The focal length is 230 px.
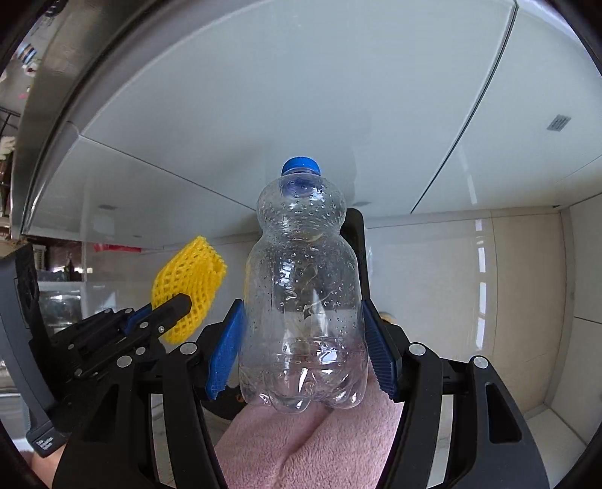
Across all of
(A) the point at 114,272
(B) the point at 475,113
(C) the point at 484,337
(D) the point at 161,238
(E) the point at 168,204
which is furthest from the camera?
(A) the point at 114,272

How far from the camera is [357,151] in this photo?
0.26 metres

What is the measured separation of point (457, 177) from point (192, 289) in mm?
428

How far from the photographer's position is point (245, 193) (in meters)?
0.39

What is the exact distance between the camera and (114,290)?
1163mm

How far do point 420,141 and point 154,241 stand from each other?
0.94 metres

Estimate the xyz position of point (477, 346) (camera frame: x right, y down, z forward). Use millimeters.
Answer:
(623, 350, 583)

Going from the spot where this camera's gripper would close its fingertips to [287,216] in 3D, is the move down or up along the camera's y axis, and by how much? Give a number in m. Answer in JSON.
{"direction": "up", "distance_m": 0.054}

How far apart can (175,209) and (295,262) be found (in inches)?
16.76

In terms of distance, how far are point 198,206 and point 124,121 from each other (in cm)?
30.6

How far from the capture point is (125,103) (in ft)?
0.38

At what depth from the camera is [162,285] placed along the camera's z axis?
0.15 metres

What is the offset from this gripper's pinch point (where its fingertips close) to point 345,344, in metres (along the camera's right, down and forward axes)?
(0.020, 0.009, -0.030)

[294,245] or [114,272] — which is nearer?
[294,245]

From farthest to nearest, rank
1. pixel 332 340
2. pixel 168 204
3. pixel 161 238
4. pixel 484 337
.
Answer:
pixel 161 238 > pixel 484 337 > pixel 168 204 > pixel 332 340

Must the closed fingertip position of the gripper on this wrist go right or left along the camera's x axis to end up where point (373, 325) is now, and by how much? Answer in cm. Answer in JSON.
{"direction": "right", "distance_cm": 3.2}

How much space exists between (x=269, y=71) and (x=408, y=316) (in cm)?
75.1

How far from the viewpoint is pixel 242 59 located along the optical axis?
0.11 metres

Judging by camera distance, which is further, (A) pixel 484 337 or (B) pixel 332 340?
(A) pixel 484 337

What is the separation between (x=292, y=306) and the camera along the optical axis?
102 millimetres

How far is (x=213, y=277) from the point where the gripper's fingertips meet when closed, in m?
0.09

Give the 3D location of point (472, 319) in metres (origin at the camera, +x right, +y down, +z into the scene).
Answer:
(0.584, 0.246, 0.602)

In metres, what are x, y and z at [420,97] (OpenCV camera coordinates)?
(0.104, -0.130, 0.149)

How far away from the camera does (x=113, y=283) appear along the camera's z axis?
45.34 inches

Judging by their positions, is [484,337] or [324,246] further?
[484,337]

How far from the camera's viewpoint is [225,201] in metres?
0.42

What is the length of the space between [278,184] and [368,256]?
2.096 feet
